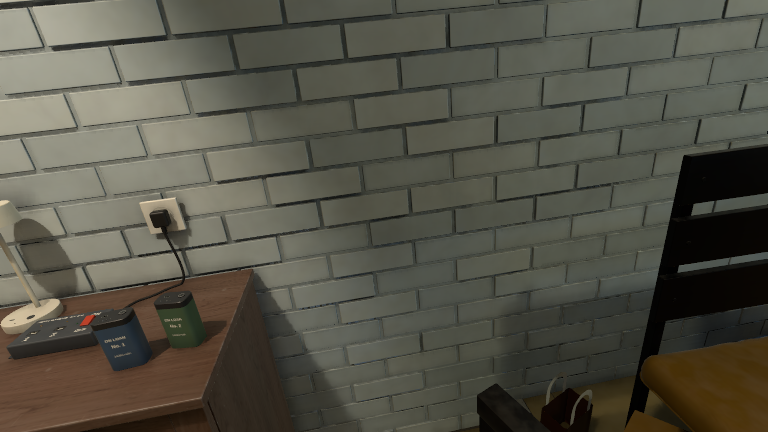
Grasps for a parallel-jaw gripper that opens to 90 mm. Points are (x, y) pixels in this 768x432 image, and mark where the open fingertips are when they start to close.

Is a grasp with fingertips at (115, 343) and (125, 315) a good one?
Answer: Yes

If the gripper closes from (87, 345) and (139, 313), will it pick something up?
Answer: Yes

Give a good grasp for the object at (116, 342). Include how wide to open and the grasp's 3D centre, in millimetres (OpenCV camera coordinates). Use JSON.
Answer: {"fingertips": [[92, 342], [141, 317]], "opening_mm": 75, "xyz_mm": [-471, 201, 629]}

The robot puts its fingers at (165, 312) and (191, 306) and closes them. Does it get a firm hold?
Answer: No

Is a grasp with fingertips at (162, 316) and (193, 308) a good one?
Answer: No

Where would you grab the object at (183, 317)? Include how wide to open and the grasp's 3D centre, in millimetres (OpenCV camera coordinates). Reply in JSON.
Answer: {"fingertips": [[155, 324], [197, 297]], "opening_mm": 85, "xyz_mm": [-386, 177, 664]}

